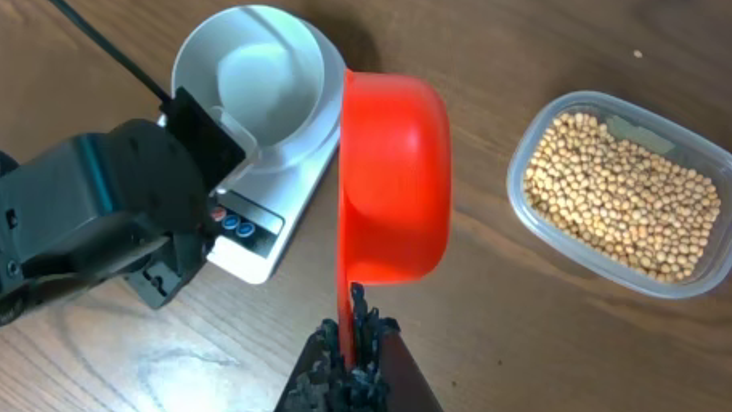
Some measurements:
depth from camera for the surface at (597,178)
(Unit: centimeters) Approximately 40.1 cm.
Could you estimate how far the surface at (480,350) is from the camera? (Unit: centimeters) Approximately 44.1 cm.
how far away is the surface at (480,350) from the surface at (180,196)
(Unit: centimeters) Approximately 29.9 cm.
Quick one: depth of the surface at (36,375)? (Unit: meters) Approximately 0.452 m.
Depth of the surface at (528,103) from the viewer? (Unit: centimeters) Approximately 46.5 cm.
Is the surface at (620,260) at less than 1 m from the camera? Yes.
